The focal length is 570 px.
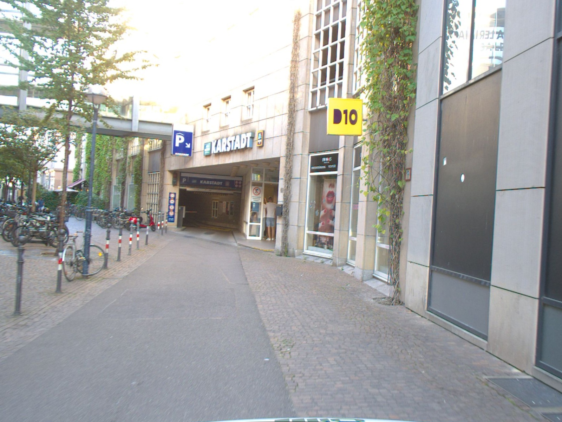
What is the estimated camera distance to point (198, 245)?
2126cm

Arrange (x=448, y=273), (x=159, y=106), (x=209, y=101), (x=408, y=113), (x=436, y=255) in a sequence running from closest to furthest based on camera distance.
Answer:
(x=448, y=273) < (x=436, y=255) < (x=408, y=113) < (x=209, y=101) < (x=159, y=106)

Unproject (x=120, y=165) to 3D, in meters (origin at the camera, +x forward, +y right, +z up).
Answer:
(41.97, -11.85, 3.22)

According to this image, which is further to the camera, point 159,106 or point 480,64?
point 159,106

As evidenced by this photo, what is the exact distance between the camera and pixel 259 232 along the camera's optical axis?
2582cm

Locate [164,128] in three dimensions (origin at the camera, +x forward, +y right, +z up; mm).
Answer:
(29366, -6028, 4047)

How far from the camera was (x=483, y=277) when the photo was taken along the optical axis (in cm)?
655

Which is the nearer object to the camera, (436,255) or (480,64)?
(480,64)

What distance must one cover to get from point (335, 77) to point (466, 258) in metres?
11.3

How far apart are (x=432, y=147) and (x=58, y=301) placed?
6.30m

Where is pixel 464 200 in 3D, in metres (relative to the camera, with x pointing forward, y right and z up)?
(7.40, 2.40, 0.13)

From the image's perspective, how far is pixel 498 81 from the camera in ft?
21.1

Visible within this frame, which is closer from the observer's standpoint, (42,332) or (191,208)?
(42,332)

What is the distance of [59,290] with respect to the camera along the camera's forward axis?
997 centimetres

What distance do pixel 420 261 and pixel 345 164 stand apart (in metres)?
7.44

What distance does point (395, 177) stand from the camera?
988 centimetres

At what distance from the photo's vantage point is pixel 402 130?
10.1m

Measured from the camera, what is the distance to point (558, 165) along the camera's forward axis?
524 cm

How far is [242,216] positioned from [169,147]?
19.2 feet

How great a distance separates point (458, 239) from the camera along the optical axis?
7.48 metres

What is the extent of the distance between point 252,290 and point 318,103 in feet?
29.9

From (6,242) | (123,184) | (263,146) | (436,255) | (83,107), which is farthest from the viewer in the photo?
(123,184)

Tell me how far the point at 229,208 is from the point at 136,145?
8.50 metres
